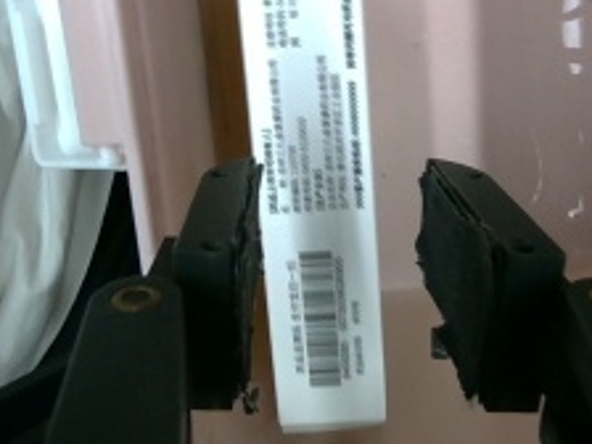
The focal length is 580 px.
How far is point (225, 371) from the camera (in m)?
0.081
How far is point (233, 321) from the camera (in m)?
0.079
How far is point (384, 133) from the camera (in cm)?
23.0
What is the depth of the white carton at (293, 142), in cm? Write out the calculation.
True size ≈ 2.9 cm
Edge pixels: (251, 145), (372, 137)
Size in pixels = √((372 - 251)² + (145 - 137)²) = 121 px
Depth = focal length · true size / size in pixels = 580 · 2.9 / 121 = 13.9 cm
